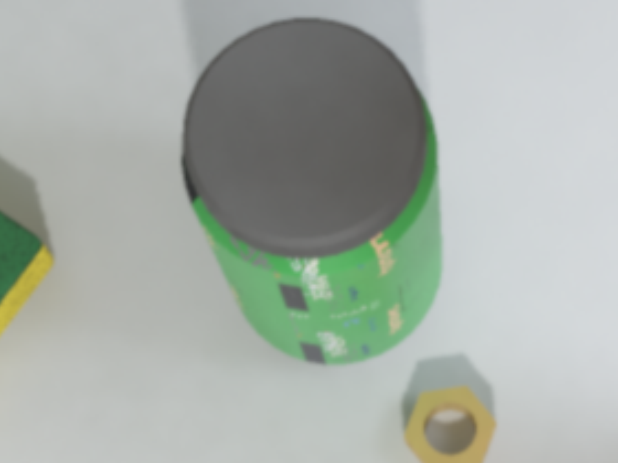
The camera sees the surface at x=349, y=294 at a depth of 544 mm.
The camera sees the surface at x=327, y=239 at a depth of 502 mm.
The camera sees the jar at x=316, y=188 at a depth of 506 mm.
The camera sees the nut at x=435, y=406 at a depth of 613 mm.
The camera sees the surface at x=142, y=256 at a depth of 648 mm.
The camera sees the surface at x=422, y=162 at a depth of 510 mm.
